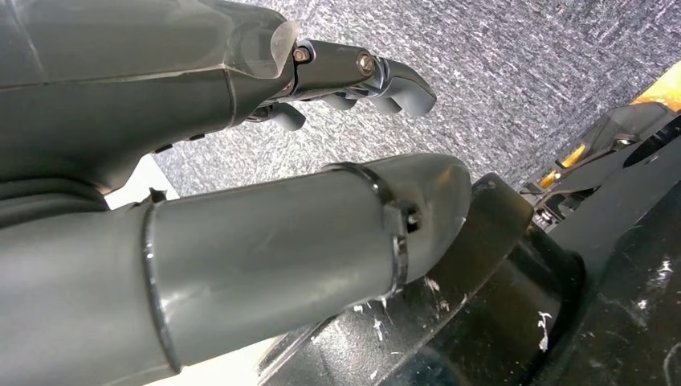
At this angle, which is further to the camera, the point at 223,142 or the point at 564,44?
the point at 223,142

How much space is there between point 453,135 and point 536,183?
17.2 centimetres

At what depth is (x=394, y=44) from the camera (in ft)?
2.278

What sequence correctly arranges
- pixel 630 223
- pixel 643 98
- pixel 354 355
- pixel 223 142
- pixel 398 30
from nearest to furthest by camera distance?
1. pixel 354 355
2. pixel 630 223
3. pixel 643 98
4. pixel 398 30
5. pixel 223 142

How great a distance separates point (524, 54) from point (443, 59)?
139 mm

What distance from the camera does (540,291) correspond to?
8.1 cm

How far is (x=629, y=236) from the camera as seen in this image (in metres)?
0.090

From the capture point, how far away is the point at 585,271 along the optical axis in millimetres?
91

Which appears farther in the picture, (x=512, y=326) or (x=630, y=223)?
(x=630, y=223)

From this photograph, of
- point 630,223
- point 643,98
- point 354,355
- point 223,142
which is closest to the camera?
point 354,355

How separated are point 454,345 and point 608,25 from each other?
62.2 cm

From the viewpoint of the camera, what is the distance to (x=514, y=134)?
0.603m

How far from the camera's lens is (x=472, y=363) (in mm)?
71

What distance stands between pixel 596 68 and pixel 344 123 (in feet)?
1.588

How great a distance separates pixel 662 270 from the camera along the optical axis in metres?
0.079

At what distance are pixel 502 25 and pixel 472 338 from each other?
637 millimetres

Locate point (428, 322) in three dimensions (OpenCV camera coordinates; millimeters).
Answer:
(18, 26, 71)

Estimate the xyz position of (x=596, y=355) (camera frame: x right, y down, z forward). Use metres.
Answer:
(0.051, 0.032, 0.069)

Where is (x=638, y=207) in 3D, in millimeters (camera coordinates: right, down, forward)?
(91, 4, 106)

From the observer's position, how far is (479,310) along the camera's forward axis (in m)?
0.075

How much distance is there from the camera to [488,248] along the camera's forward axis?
0.082m

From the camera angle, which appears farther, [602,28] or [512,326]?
[602,28]

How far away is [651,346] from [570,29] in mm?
604
